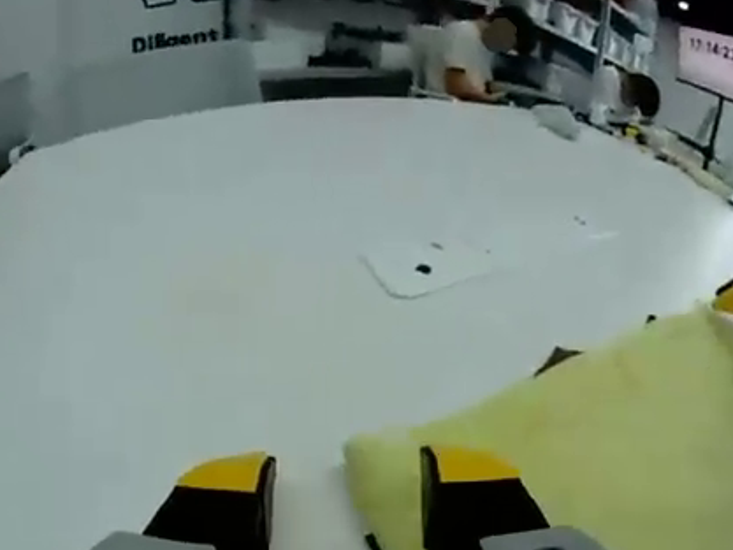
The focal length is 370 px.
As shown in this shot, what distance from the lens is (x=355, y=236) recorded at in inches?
11.16

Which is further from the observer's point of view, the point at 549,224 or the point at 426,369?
the point at 549,224

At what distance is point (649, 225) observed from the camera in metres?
0.398

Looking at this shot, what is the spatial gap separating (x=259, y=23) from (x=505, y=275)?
6.636 ft

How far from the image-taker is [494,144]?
0.558 metres

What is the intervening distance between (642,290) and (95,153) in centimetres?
70.7

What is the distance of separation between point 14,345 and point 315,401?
200 mm

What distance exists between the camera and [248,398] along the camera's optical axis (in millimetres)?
162

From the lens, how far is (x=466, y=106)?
33.06 inches

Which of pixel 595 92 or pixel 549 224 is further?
pixel 595 92

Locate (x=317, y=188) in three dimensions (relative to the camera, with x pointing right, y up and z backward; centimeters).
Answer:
(-4.6, 8.2, -34.7)

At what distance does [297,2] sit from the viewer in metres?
1.892

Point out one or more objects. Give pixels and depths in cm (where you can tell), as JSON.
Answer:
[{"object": "screen", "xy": [714, 58]}, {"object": "white table", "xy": [150, 322], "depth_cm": 19.1}, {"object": "pale yellow garment", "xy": [624, 471], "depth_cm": 13.2}, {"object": "counter", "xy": [238, 234], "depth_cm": 27.2}]

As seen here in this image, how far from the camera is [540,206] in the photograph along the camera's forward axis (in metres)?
0.376

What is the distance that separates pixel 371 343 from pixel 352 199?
0.173m

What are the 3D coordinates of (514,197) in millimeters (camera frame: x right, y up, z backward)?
(165, 86, -386)

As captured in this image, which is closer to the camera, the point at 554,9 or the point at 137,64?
the point at 137,64

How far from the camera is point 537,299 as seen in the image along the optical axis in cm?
24.3
